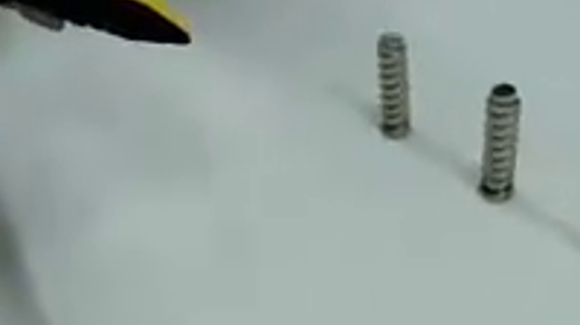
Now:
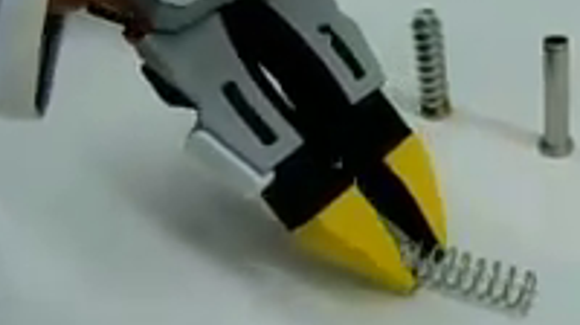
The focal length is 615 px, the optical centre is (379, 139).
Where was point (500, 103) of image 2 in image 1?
[566, 203]
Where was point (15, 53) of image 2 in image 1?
moved
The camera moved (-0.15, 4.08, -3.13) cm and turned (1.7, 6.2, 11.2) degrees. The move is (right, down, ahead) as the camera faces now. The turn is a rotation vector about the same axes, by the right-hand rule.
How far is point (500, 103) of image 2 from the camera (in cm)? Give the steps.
In image 1: (566, 203)
Lens distortion: too large to triangulate
Depth ≈ 33.2 cm
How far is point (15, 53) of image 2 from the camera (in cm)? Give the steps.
In image 1: it moved, so can't triangulate
Depth ≈ 21.5 cm
